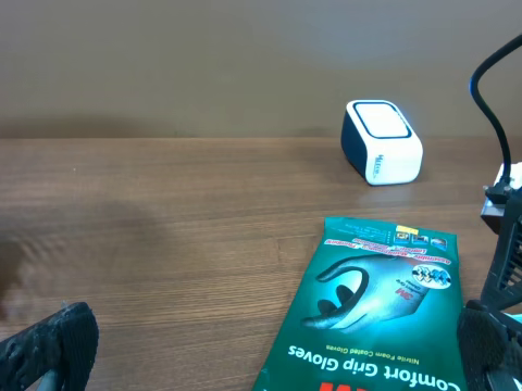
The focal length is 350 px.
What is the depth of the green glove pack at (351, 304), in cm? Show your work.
Real span ≈ 13.4 cm
Endpoints: (291, 304), (461, 304)
Apparent span = 461 − 291 = 170 px
Depth = focal length × real span / apparent span = 350 × 13.4 / 170 = 27.6 cm
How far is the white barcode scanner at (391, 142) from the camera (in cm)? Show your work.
Real span ≈ 11.3 cm
Endpoints: (342, 142), (420, 142)
Apparent span = 420 − 342 = 78 px
Depth = focal length × real span / apparent span = 350 × 11.3 / 78 = 50.7 cm
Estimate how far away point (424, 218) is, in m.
0.440
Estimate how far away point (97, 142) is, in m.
0.551
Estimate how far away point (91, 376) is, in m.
0.241
